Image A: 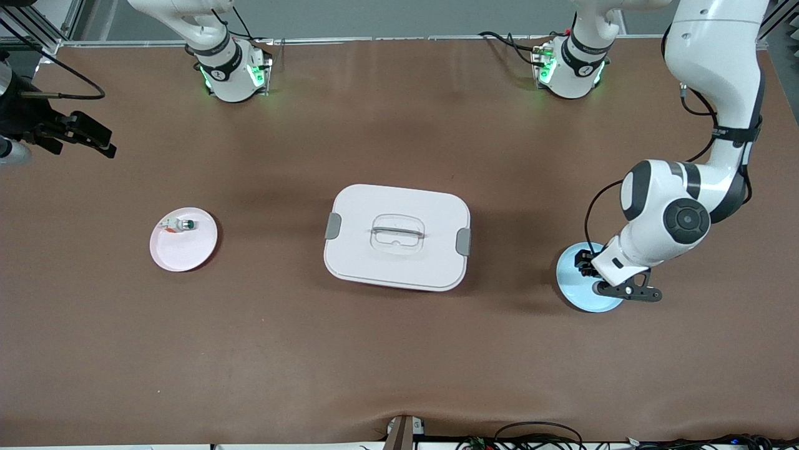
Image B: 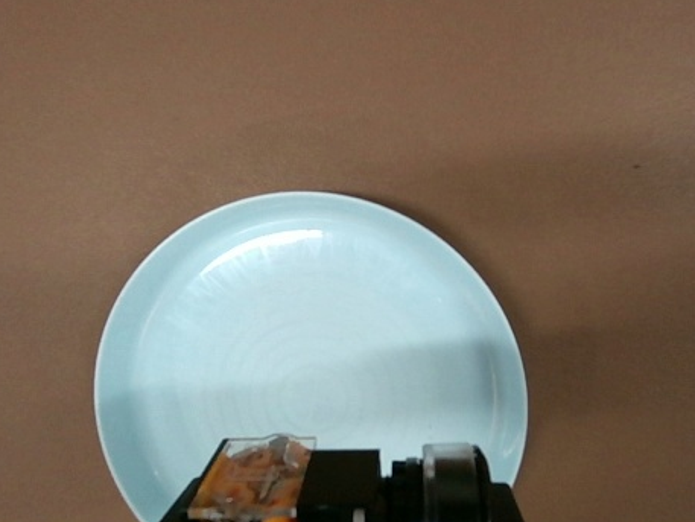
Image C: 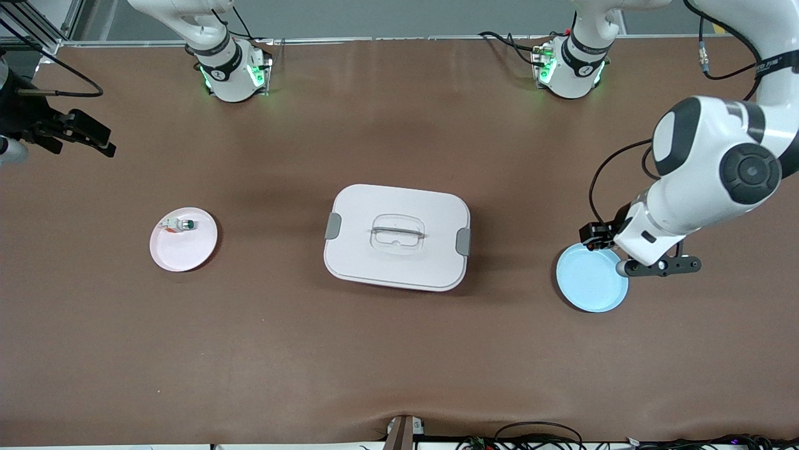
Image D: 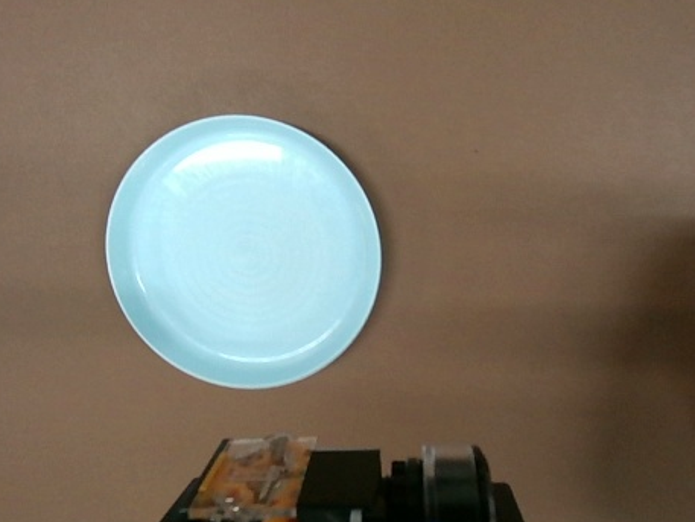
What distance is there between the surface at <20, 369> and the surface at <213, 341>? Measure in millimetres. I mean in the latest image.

149 millimeters

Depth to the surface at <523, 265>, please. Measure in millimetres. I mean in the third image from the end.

249 millimeters

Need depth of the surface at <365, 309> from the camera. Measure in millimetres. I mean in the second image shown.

255 millimeters

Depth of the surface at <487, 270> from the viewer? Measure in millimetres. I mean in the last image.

413 millimeters

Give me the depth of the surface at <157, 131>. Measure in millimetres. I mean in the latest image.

411 millimeters

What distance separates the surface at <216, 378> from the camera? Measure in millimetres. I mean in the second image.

267 millimeters

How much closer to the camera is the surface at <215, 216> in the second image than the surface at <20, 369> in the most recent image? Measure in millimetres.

203 millimeters

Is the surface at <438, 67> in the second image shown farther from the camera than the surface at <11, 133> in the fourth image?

nope

